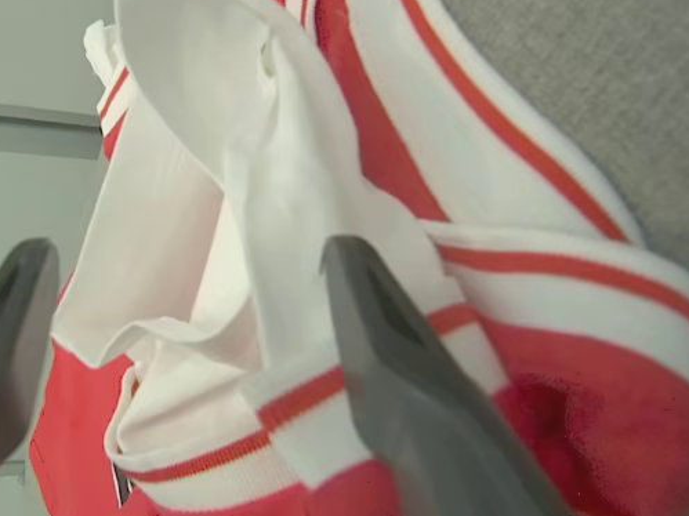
<question>How far away from the viewer does the spot at pixel column 663, row 90 sit? Reply in plain English.</question>
<answer>Depth: 12.8 cm.</answer>
<question>How far away from the viewer does the spot at pixel column 543, row 166 sit? Reply in plain English.</question>
<answer>Depth: 14.0 cm.</answer>
<question>How far away from the viewer does the spot at pixel column 64, row 228 sit? Reply in plain English.</question>
<answer>Depth: 84.8 cm.</answer>
